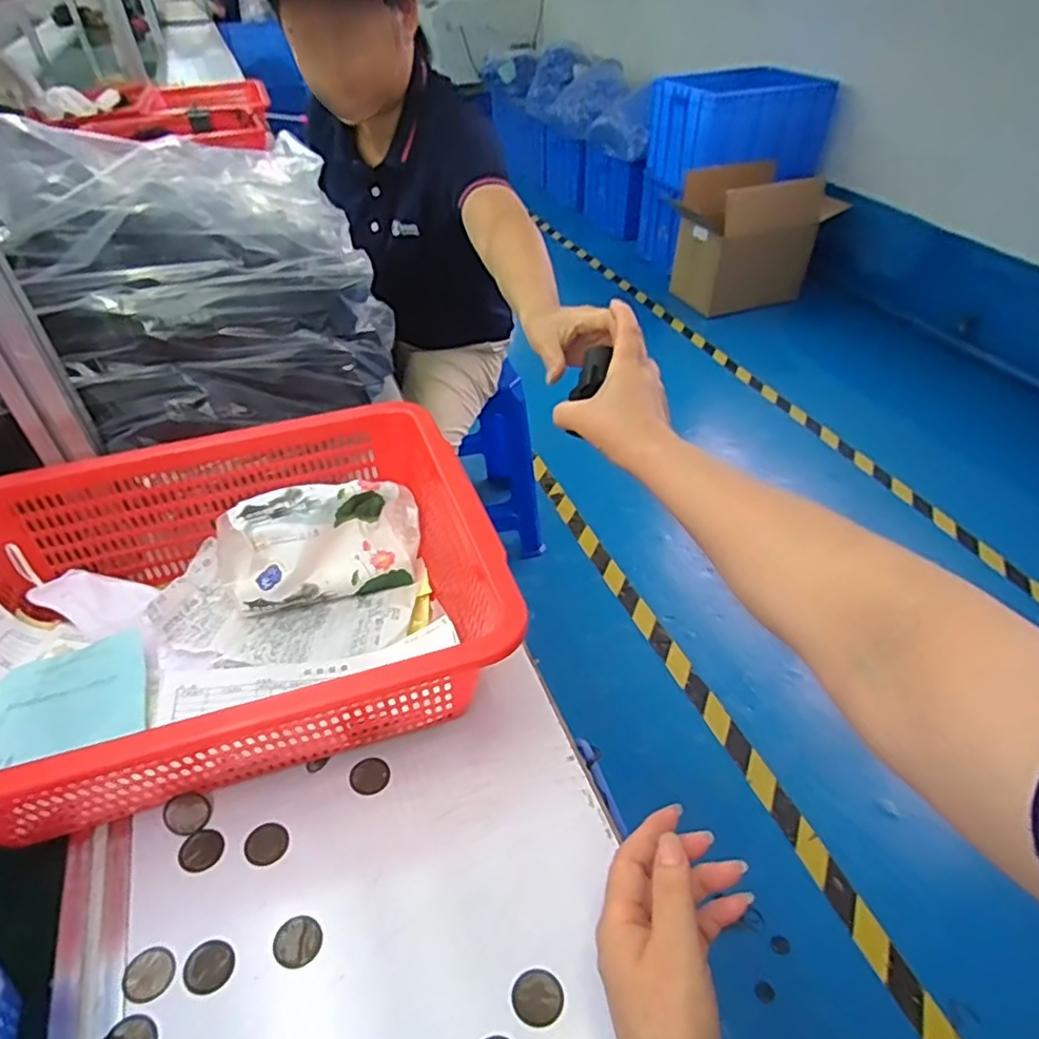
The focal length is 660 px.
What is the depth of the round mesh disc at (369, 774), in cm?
46.1
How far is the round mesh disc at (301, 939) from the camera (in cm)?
38.7
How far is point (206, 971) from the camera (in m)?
0.375
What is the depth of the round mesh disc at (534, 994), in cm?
36.4
